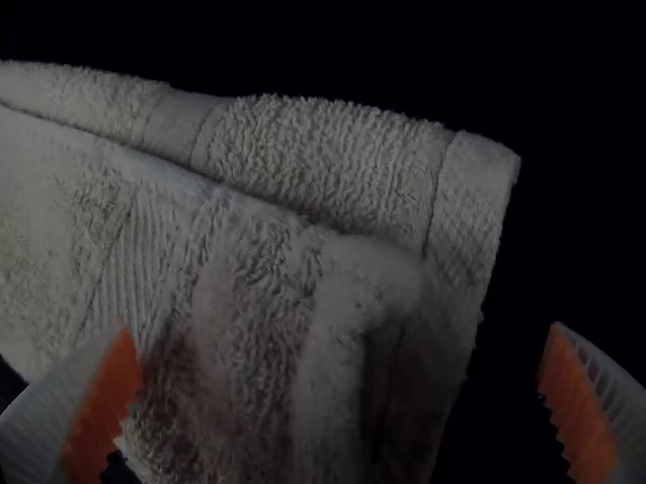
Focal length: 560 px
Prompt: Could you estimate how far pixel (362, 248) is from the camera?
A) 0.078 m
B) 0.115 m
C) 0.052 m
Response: B)

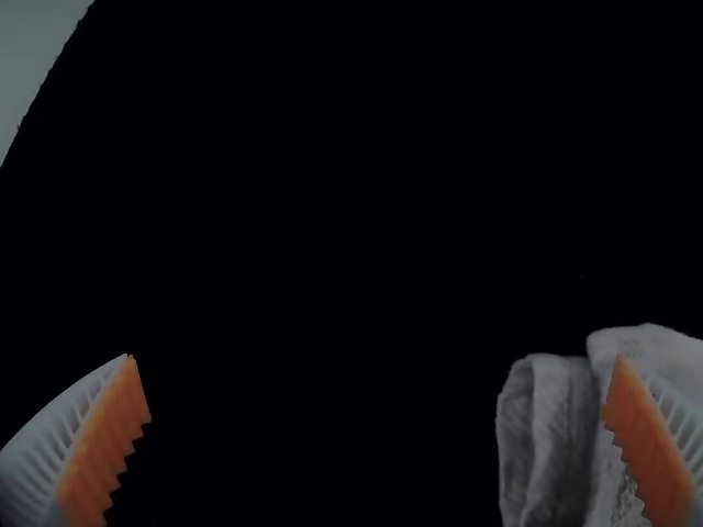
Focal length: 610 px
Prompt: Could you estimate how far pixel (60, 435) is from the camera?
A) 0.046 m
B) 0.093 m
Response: B)

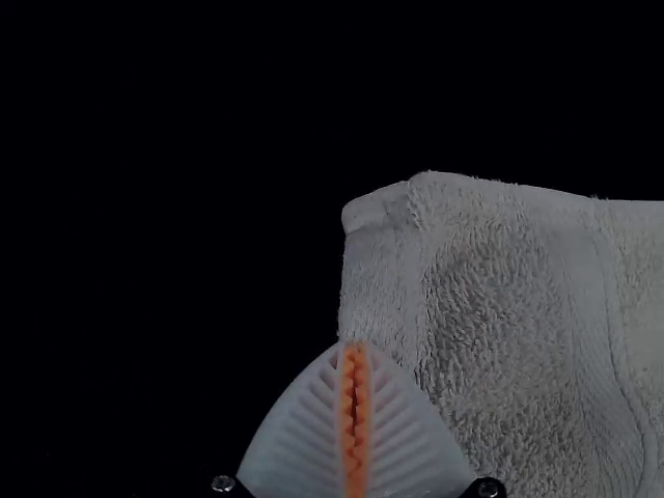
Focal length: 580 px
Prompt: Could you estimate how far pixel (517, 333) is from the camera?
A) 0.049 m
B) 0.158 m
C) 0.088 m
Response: B)

